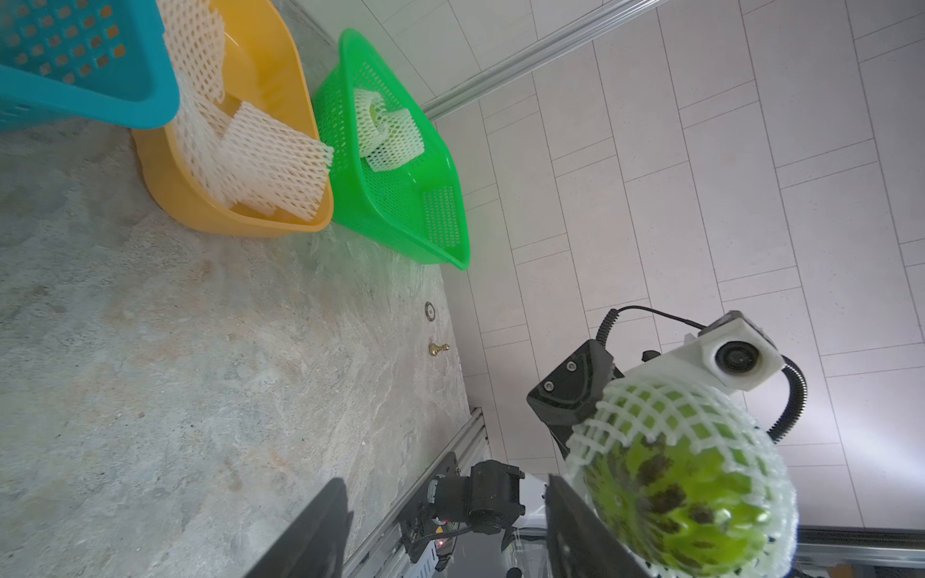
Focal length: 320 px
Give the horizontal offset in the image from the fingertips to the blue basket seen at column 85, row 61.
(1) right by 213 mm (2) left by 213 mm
(2)
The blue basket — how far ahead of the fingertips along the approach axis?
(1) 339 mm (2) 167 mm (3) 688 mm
(2)
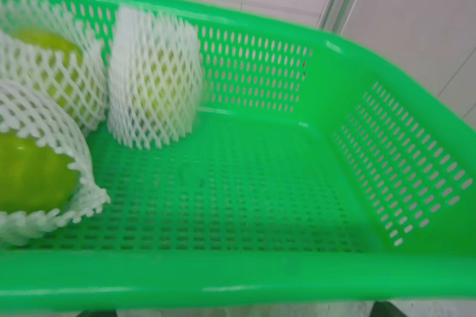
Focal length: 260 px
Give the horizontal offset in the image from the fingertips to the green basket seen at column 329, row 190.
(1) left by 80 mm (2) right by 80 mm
(2)
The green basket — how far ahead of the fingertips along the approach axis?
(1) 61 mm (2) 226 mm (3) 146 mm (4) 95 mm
(3)
